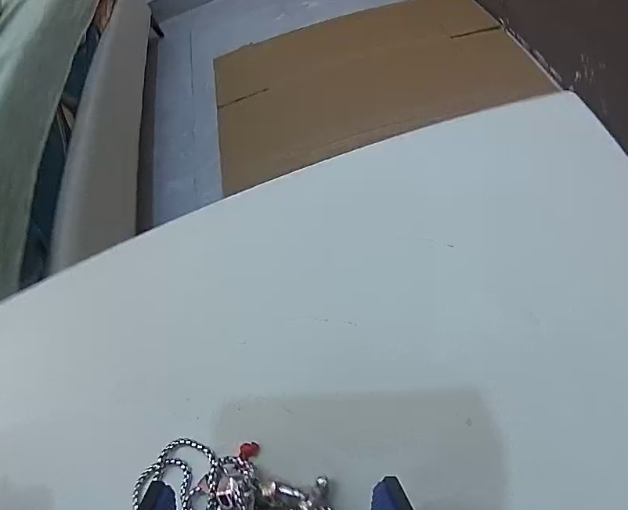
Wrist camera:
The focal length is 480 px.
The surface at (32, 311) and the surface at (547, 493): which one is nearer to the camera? The surface at (547, 493)
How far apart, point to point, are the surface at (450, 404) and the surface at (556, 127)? 13.3 cm
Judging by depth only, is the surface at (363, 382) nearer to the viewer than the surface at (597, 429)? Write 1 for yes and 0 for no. 0
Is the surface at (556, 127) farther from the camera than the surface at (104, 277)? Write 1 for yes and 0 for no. 0
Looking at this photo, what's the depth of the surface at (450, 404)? 14.2 cm
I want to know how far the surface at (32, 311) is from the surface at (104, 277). 5.1 cm
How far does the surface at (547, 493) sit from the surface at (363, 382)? 7.0 cm
